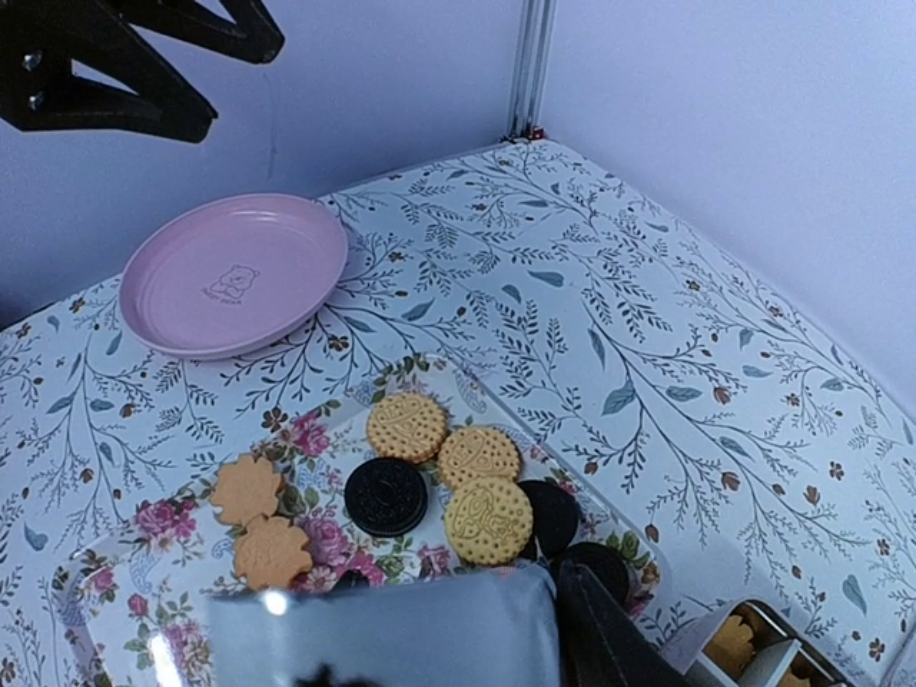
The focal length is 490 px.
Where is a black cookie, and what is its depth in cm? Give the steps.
Position in the image: (387, 497)
Edges: (345, 497), (427, 497)
Span in pixels = 427 - 345 = 82 px
Real span ≈ 4.5 cm
Distance = focal length · real span / span in pixels = 490 · 4.5 / 82 = 26.9 cm
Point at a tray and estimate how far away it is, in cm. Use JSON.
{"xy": [129, 594], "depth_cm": 20.5}
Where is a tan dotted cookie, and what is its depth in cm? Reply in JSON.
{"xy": [488, 514], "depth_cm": 24.3}
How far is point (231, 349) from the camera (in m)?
0.309
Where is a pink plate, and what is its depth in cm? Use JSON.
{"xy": [244, 268], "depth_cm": 38.6}
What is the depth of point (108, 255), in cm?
42.6
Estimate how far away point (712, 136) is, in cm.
43.7
